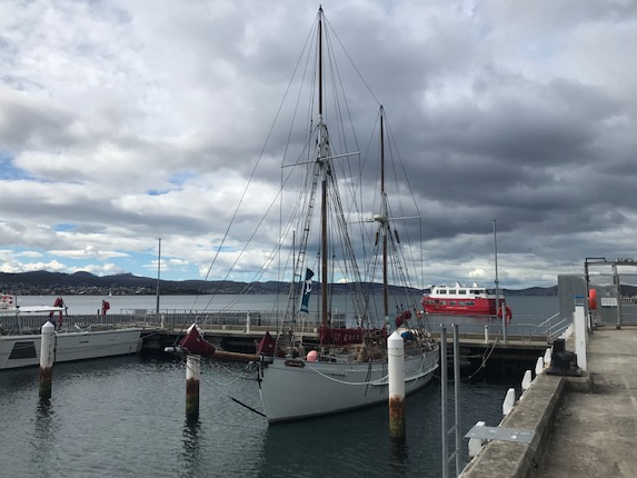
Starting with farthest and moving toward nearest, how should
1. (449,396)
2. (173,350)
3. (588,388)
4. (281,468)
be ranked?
(449,396) > (173,350) > (281,468) > (588,388)

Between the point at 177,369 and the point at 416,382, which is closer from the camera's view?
the point at 416,382

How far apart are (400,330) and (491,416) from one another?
8.15 meters

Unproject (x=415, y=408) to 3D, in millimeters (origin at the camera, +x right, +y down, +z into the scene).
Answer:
(4578, 8038, 23895)

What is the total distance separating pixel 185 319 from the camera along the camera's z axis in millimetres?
42857

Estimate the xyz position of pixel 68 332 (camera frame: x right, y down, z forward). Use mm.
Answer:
(-18628, 7006, 37191)

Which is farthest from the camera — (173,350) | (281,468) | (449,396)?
(449,396)

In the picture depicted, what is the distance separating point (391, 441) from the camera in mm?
17874

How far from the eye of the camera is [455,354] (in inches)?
294

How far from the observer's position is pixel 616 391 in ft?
41.0

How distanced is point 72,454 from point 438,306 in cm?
5978

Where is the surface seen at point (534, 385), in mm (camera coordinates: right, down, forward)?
(5093, 3457, 11935)

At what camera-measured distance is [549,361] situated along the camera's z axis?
49.7 ft

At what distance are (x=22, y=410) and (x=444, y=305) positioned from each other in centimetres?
5699

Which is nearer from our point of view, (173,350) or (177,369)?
(173,350)

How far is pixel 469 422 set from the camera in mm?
20967

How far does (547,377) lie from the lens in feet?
42.4

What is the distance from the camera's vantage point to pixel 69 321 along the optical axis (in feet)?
139

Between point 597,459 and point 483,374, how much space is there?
2564cm

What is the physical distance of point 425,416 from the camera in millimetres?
22535

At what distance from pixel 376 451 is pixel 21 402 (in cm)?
1806

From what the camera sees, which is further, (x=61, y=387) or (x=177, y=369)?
(x=177, y=369)

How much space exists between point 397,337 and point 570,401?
706 centimetres
